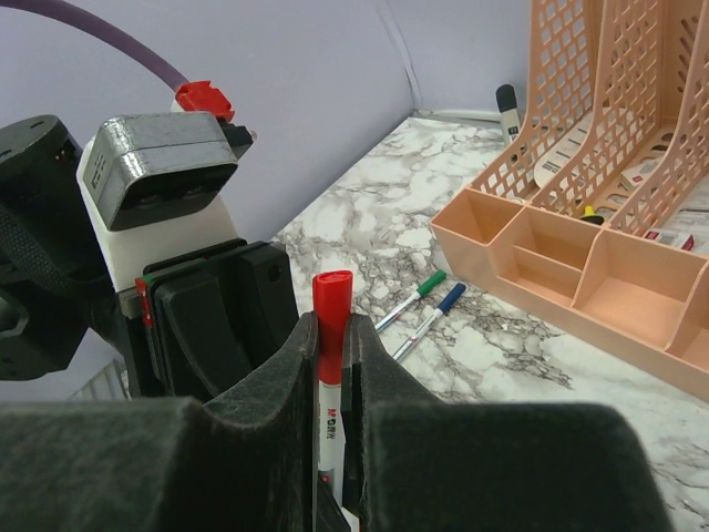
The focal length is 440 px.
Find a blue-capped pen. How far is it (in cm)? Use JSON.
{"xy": [459, 288], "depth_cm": 50.5}
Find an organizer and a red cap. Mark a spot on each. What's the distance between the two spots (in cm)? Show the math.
Organizer: pixel (618, 67), depth ~ 44.6 cm
Red cap: pixel (334, 285), depth ~ 13.5 cm
Difference in the image plane ~ 35.0 cm
Depth difference = 44.6 - 13.5 = 31.1 cm
Straight-line distance = sqrt(difference in the image plane**2 + depth difference**2) = sqrt(35.0**2 + 31.1**2) = 46.8 cm
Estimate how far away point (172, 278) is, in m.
0.17
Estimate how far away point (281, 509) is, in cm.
6.5
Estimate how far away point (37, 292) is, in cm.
23.2
